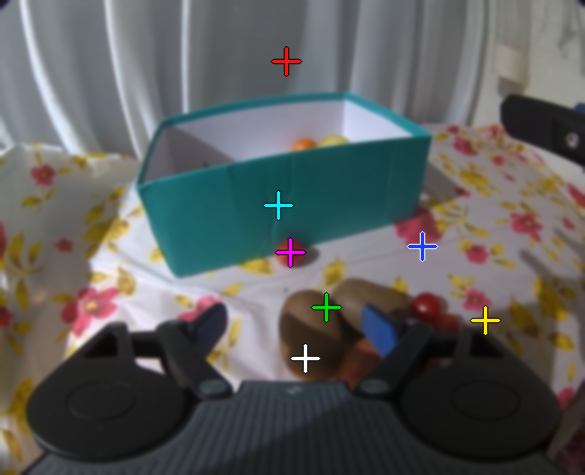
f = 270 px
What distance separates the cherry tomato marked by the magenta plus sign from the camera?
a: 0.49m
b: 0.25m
b
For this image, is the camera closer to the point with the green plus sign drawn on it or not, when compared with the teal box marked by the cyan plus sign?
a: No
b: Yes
b
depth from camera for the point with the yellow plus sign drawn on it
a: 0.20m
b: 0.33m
a
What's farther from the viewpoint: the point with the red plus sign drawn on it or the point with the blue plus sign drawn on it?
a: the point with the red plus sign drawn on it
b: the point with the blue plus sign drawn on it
a
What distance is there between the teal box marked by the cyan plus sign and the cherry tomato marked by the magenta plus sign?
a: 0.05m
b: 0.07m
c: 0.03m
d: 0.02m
a
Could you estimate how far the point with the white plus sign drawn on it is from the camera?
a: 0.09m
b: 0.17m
b
